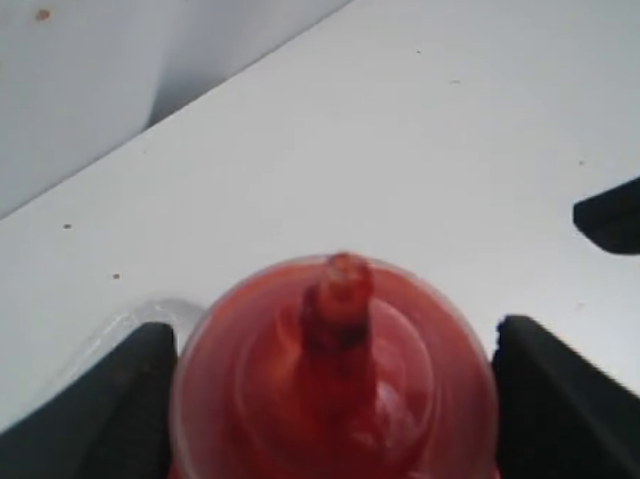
[request] From this vantage point, how far off is the bottle at 330,429? Reply in plain English.
[reply] Its depth is about 3.7 inches.
[request] How far does point 27,388 lie from the point of view of this shot? Reply in plain English.
[reply] The depth is 13.6 inches.
[request] Estimate how far from the lens point 533,36 is. Reply in plain English.
[reply] The depth is 21.5 inches.
[request] Compute the depth of point 183,290 in camera coordinates. Reply in plain English.
[reply] It's roughly 15.0 inches from the lens.
[request] How distant is the bottle at 330,429 from point 35,16? Reply in plain English.
[reply] Roughly 13.2 inches.
[request] For this image, is the camera closer to point 35,16 or not, when compared with point 315,382?
[reply] no
[request] Where along the depth axis is point 503,219, counting from the camera? Reply in plain English.
[reply] About 16.4 inches from the camera.
[request] Give the depth of point 226,252 relative to the camera. Reply in plain English.
[reply] Depth: 15.8 inches.
